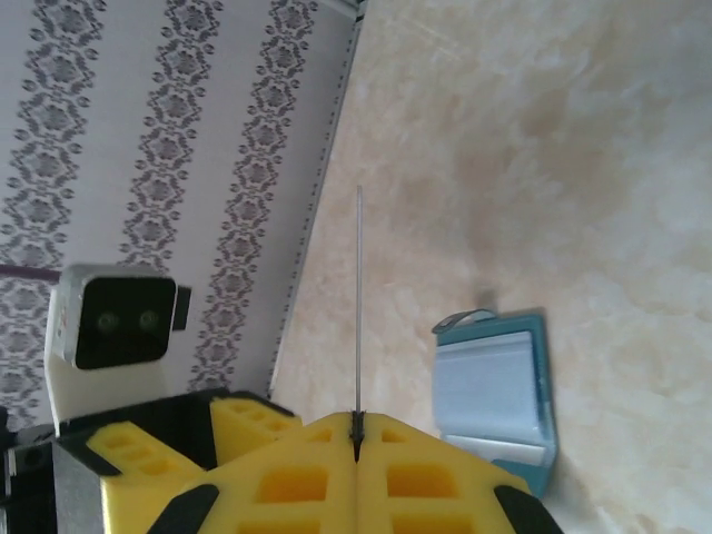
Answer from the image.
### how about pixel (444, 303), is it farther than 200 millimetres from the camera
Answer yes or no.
Yes

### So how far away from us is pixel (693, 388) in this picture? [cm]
Approximately 21.9 centimetres

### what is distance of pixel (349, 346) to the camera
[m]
Approximately 0.502 metres

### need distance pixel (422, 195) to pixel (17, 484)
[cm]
Approximately 36.5 centimetres

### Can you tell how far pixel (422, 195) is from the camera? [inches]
Approximately 17.0 inches

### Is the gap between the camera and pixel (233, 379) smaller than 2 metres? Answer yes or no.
Yes

